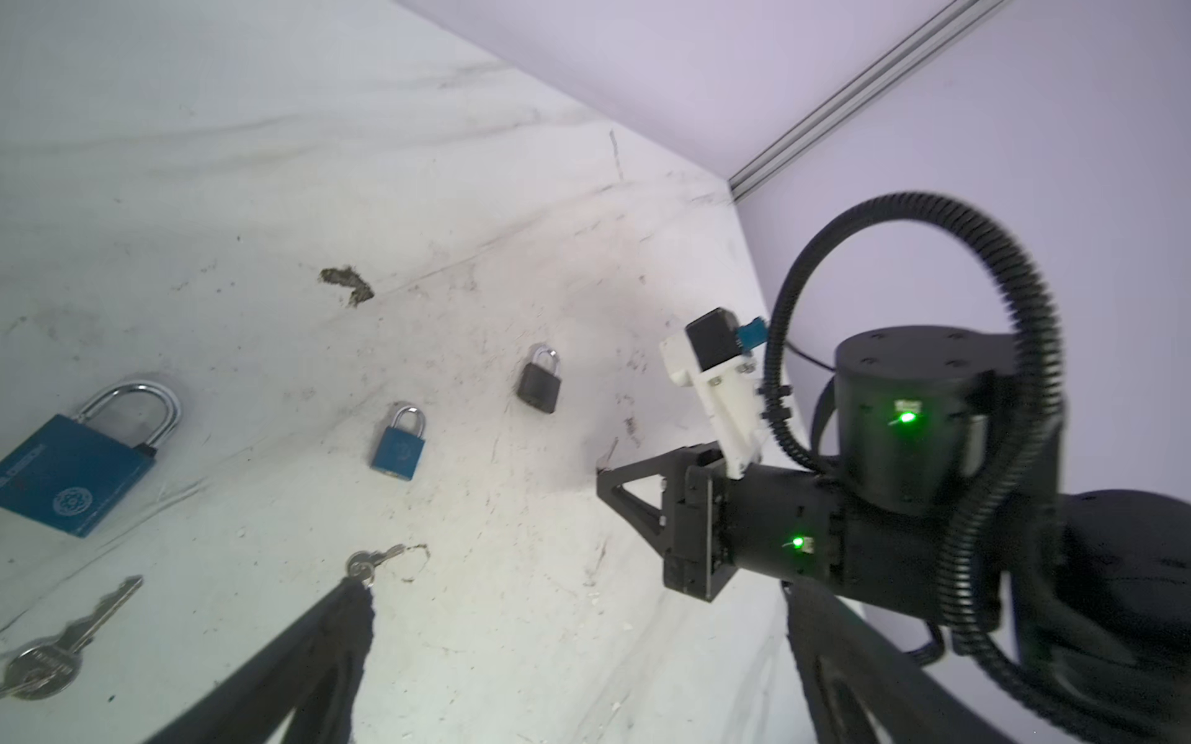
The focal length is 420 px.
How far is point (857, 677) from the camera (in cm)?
7.3
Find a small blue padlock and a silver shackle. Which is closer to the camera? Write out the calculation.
Small blue padlock: at (399, 451), depth ≈ 25.3 cm
Silver shackle: at (142, 385), depth ≈ 20.0 cm
Compare the depths: 20.0 < 25.3
Closer to the camera: silver shackle
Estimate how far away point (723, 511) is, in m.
0.23
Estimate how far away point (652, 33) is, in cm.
48.0
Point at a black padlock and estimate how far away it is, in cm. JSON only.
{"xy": [539, 383], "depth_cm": 33.2}
